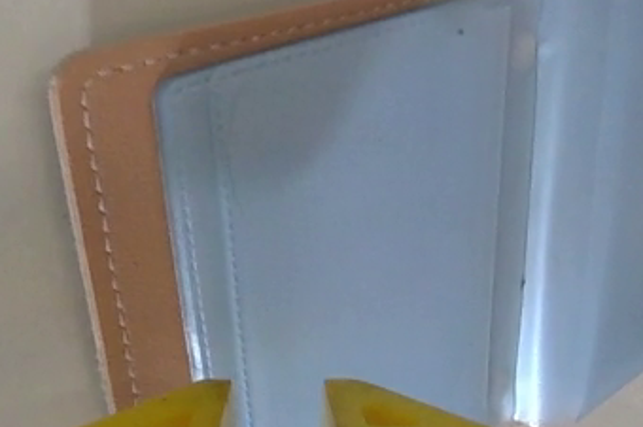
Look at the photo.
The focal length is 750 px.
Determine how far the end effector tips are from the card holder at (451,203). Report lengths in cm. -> 4.6 cm
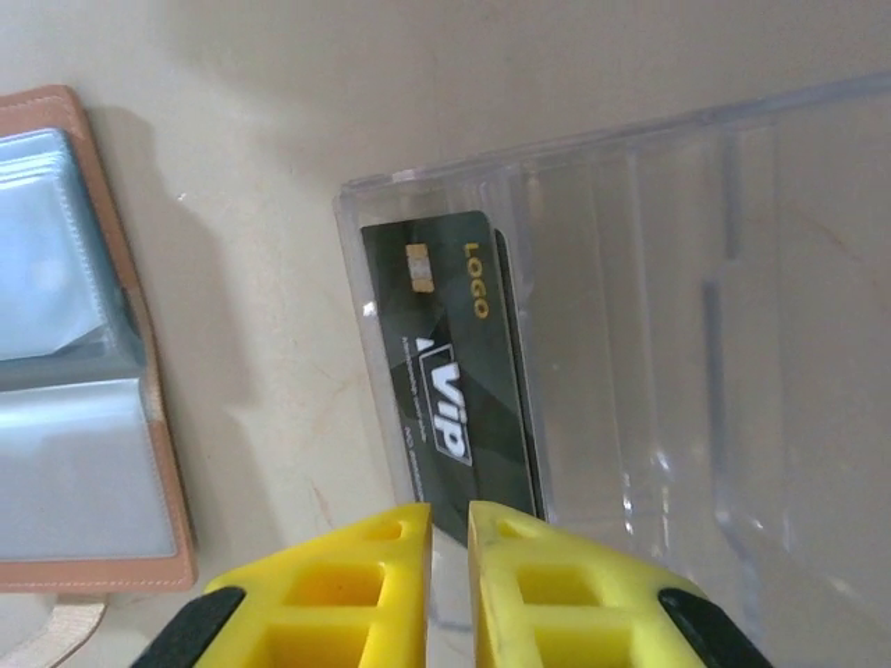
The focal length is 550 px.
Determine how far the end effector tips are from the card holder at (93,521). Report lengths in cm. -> 15.1 cm
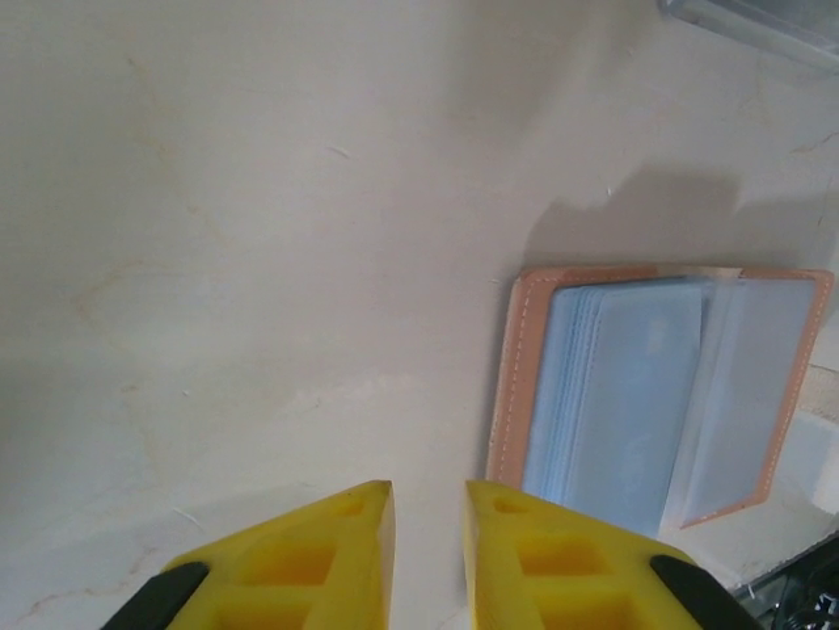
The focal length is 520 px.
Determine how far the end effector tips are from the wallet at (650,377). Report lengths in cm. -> 9.0 cm
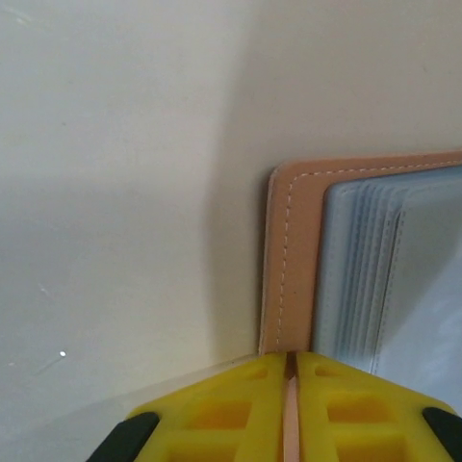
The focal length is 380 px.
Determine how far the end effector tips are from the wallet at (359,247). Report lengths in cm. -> 3.6 cm
